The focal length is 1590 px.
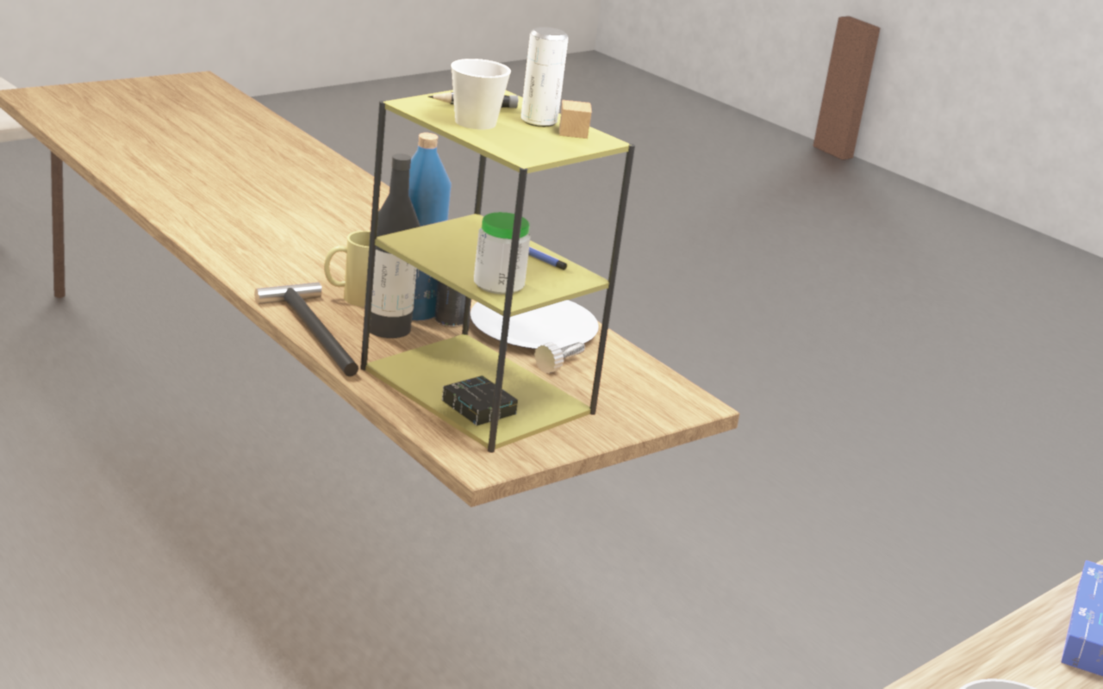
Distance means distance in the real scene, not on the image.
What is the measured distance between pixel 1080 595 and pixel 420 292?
123.4cm

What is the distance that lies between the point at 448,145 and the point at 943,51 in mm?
1701

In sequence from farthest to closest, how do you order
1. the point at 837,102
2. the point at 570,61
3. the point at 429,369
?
the point at 570,61 → the point at 837,102 → the point at 429,369

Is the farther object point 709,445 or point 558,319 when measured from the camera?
point 709,445

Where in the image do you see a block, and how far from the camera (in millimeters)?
(575, 119), 2242 millimeters

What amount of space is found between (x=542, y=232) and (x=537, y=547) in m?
1.688

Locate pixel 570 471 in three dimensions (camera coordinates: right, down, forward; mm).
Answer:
(28, 185, 2315)

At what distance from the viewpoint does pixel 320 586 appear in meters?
3.000

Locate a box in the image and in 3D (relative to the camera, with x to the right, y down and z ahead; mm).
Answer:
(477, 400), at (-110, 83, 2367)

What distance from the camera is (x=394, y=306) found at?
2571mm

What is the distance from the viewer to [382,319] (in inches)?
101.61

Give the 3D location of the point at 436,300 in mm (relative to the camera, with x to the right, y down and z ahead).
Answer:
(-193, -74, 2660)

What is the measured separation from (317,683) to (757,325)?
6.381ft

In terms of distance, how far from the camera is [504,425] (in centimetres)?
236.0

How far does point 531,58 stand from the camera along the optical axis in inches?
88.26

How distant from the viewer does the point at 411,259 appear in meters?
2.337

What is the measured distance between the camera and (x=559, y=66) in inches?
88.35

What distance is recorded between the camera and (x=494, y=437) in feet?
7.516

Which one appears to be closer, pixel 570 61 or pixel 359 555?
pixel 359 555
